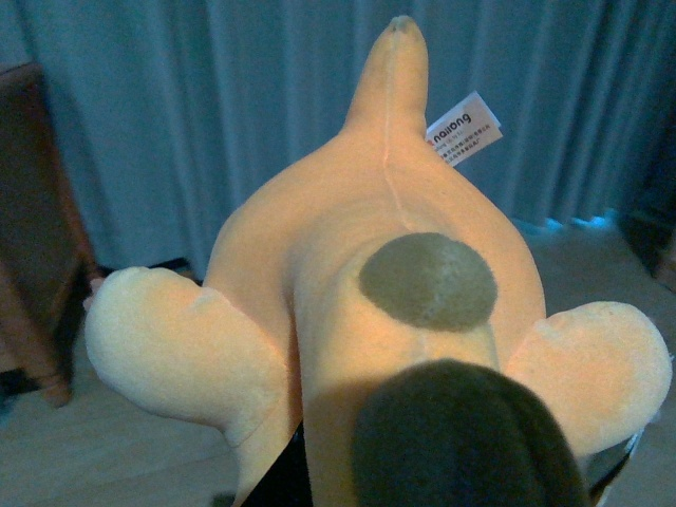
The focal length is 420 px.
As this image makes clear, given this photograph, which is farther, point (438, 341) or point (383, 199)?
point (383, 199)

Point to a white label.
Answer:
(463, 130)

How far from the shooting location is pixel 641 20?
96.7 centimetres

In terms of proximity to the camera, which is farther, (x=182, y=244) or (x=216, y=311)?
(x=182, y=244)

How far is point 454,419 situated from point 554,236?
4.223 feet

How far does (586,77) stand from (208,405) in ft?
4.060

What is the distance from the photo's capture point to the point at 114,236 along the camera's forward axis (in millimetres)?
1004

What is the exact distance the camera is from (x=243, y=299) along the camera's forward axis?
12.6cm

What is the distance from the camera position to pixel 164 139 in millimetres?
913

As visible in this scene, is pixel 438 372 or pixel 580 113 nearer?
pixel 438 372

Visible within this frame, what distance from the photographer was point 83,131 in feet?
2.883

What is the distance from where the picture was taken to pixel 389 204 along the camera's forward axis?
0.114 meters

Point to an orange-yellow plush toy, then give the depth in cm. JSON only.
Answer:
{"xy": [348, 263], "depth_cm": 8.1}

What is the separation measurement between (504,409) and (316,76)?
932 mm

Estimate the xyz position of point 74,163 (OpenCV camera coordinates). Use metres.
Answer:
(-0.574, -0.206, 0.906)

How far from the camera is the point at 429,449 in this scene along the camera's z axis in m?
0.050

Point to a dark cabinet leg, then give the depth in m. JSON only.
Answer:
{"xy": [32, 317], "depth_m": 0.680}

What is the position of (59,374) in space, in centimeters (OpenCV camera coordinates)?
(-49.4, 20.7, 73.9)

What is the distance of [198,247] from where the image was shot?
1.034 metres
